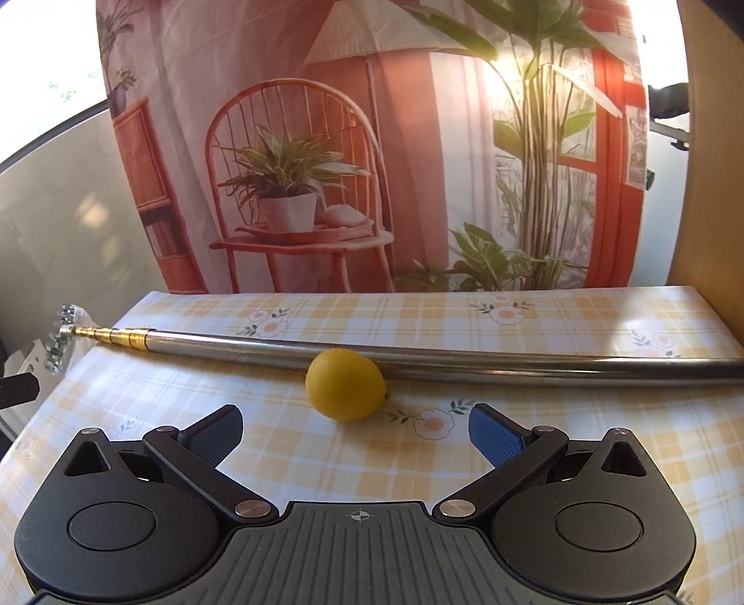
The lemon located at [344, 385] has a width of six centimetres.
Relative to the camera, the lemon located at [344, 385] sits at a depth of twenty-five centimetres.
